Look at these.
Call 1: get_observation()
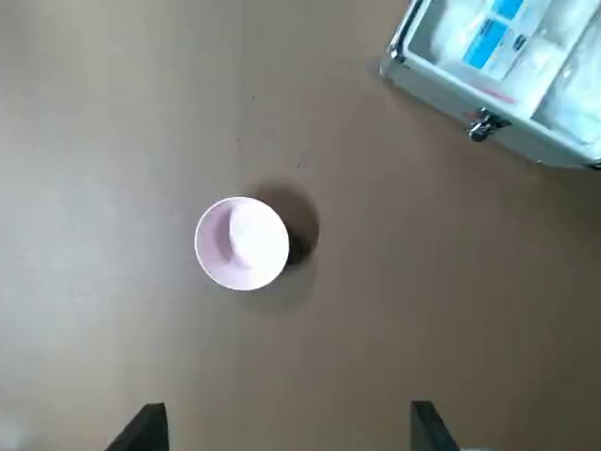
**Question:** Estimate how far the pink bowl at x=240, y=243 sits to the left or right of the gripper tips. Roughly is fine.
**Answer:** About 95mm to the left.

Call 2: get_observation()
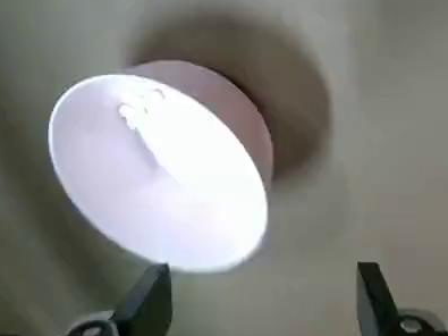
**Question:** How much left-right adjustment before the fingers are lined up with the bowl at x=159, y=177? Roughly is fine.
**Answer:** Something like 69mm to the left.

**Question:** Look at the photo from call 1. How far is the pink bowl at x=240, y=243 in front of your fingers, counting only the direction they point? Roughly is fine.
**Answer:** Close to 415mm.

